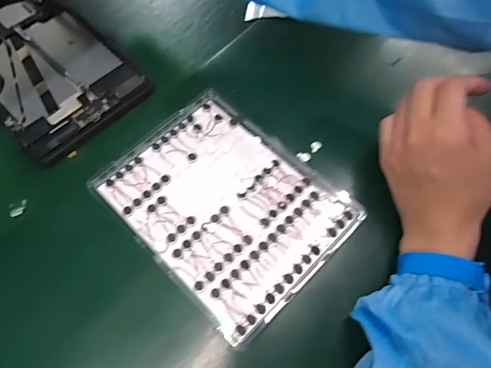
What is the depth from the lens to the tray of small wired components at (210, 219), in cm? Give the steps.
Opposite edges: (157, 129), (301, 289)
Actual size parallel to the image plane ≈ 20.9 cm
Apparent size = √((301 - 157)² + (289 - 129)²) = 215 px
Focal length ≈ 340 px
Depth = focal length · actual size / apparent size = 340 · 20.9 / 215 = 33.1 cm
